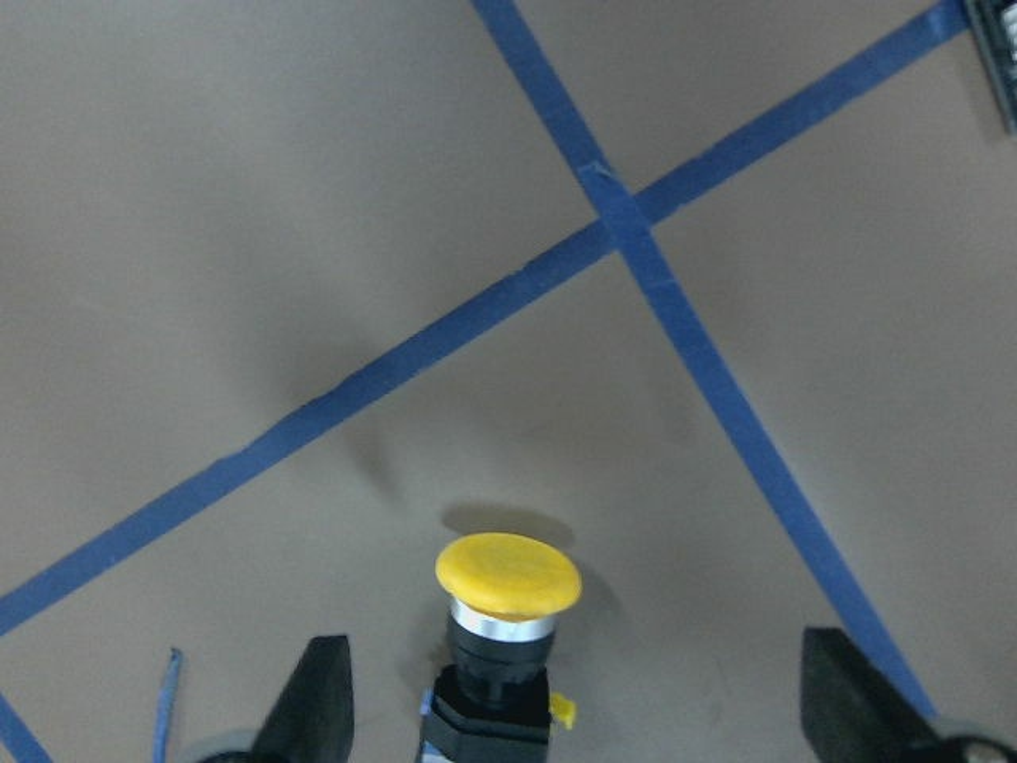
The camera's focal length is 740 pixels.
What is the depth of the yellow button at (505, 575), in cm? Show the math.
Physical size ≈ 3.8 cm
Opposite edges: (438, 562), (581, 591)
Size in pixels = sqrt((581 - 438)^2 + (591 - 562)^2) = 146 px
Distance = focal length * physical size / size in pixels = 740 * 3.8 / 146 = 19.3 cm
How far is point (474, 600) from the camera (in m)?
0.184
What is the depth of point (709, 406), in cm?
21.1
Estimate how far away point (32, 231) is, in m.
0.208
